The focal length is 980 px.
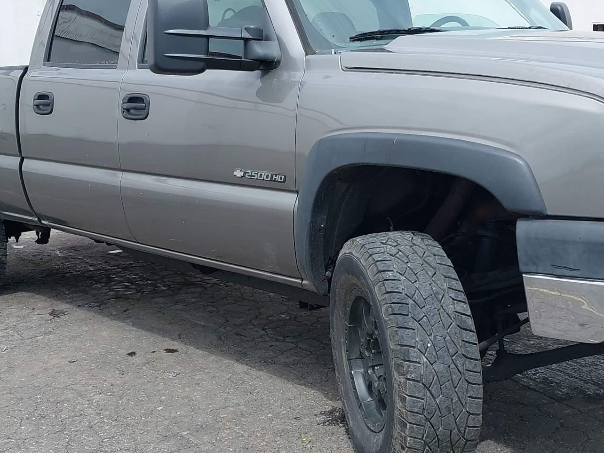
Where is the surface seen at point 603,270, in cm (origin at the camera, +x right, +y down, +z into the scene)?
(86, 13, 280)

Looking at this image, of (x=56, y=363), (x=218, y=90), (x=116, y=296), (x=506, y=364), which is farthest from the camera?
(x=116, y=296)

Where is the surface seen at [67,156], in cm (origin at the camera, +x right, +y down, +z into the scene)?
(-122, -37, 512)

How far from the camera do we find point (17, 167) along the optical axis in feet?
18.3

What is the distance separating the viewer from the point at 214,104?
4134 millimetres

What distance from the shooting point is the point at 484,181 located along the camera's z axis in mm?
3012

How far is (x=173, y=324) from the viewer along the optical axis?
549 centimetres

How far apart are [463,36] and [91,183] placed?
6.98 feet

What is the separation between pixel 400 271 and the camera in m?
3.19

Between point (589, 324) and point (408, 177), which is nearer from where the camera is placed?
point (589, 324)

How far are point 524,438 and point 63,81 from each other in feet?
9.71

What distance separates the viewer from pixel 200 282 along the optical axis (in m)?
6.46

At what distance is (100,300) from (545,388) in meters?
2.96

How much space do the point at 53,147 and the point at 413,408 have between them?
114 inches

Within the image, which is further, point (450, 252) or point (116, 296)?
point (116, 296)

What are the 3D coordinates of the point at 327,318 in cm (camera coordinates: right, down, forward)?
(14, 52, 555)

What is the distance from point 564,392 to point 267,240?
1484 mm

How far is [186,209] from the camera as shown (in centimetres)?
433

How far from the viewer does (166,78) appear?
4.40 m

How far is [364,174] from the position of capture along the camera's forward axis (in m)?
3.60

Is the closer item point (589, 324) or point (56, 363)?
point (589, 324)

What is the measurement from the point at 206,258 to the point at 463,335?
160 centimetres

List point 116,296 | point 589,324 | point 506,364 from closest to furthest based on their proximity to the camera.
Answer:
point 589,324
point 506,364
point 116,296
